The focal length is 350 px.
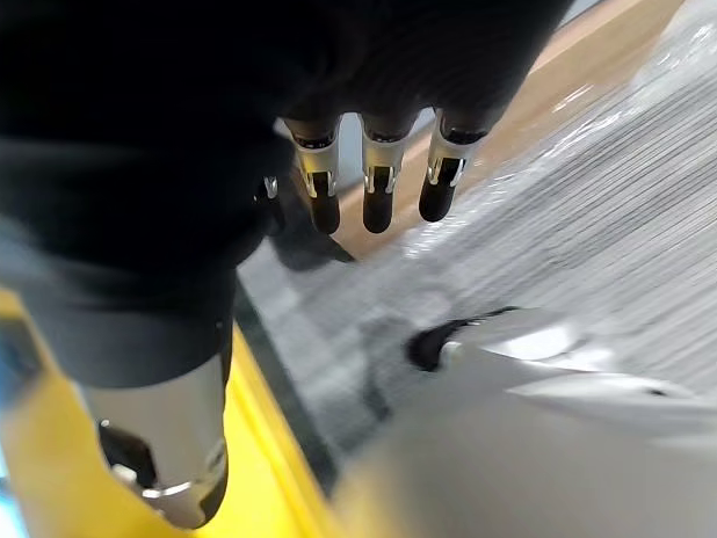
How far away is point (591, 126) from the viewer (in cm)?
53.4

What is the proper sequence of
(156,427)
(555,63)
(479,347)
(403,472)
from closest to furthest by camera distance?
(156,427), (403,472), (479,347), (555,63)

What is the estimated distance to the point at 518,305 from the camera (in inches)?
20.24

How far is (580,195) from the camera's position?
522 millimetres

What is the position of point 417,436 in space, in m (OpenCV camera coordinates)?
(0.025, 0.073, 0.150)

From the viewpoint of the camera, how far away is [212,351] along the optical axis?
6.6 centimetres

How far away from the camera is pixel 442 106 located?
78 mm

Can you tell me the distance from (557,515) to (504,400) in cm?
5.3

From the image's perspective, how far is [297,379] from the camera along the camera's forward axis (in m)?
0.566

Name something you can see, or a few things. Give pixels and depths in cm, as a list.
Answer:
- floor (630, 198): 50.7 cm

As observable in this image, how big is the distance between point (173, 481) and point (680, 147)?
2.250 feet

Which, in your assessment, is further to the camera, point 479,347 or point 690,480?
point 479,347

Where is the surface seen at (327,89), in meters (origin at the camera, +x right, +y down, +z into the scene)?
(-0.006, -0.033, 0.066)

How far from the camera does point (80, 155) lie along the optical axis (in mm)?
42

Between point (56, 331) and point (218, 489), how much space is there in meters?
0.055

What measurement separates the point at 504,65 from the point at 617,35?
45.3 cm

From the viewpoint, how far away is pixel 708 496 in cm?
8.9

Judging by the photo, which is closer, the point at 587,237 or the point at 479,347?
the point at 479,347
